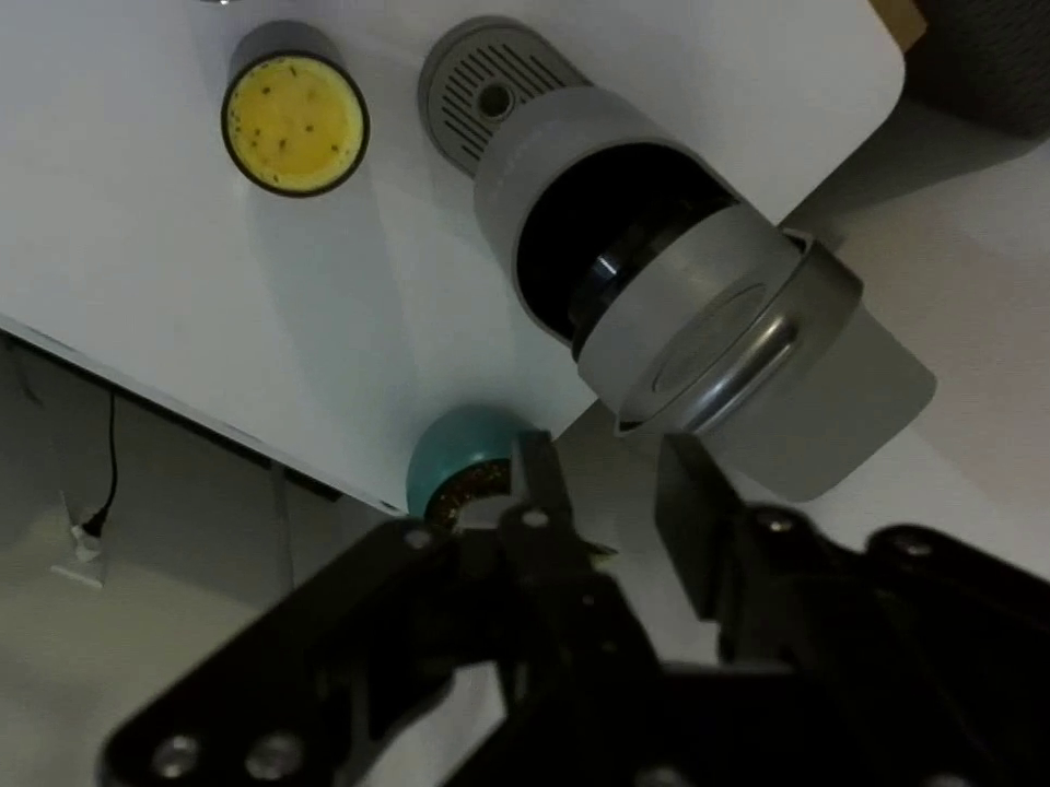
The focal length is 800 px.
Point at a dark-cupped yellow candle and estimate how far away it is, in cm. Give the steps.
Pixel: (293, 107)
Edge pixels: (224, 125), (368, 125)
Apparent span = 368 - 224 = 144 px
Real span: about 8.8 cm
Depth = focal length * real span / apparent span = 800 * 8.8 / 144 = 48.9 cm
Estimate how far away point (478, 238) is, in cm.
68.3
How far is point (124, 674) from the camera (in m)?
1.03
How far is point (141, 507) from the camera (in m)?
1.17
